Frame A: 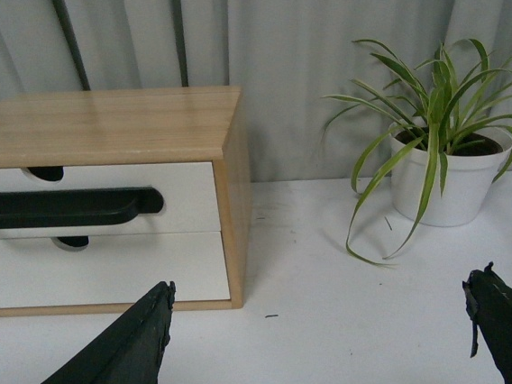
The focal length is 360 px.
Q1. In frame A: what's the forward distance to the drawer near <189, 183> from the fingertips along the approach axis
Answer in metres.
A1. 0.229 m

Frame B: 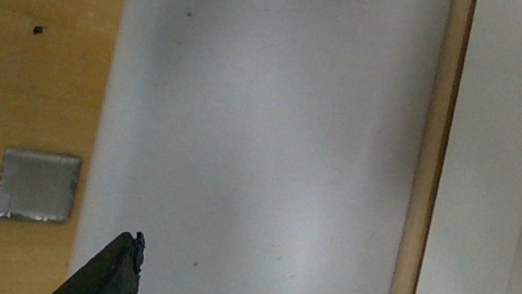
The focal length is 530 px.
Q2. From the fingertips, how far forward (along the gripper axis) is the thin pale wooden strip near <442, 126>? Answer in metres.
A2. 0.157 m

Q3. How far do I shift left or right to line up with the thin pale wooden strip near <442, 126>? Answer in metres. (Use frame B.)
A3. right by 0.070 m

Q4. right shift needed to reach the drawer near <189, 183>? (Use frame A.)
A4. no

